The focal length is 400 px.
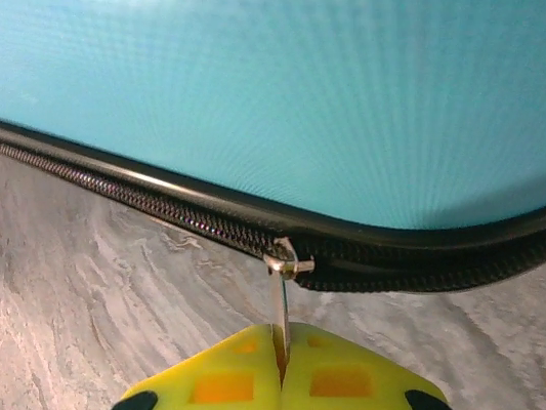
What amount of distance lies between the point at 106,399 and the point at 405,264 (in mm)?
221

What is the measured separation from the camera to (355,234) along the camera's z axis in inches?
3.36

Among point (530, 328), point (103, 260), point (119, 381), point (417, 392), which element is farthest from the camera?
point (103, 260)

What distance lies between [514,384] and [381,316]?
0.183ft

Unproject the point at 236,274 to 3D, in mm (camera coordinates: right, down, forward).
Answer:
(-20, 37, 217)

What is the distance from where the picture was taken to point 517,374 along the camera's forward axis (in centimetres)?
15.5

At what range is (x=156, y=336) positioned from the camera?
23.1 cm

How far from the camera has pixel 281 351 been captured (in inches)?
3.05

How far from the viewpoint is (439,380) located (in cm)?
16.6

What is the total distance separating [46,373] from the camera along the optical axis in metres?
0.260

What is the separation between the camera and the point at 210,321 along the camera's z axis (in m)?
0.218

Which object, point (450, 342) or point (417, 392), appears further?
point (450, 342)

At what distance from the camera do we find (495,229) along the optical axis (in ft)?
0.254

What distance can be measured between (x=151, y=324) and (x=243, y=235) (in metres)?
0.169

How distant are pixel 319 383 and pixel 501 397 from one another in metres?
0.123

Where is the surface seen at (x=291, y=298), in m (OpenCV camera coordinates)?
(0.009, 0.047, 0.201)

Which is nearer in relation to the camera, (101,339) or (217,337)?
(217,337)
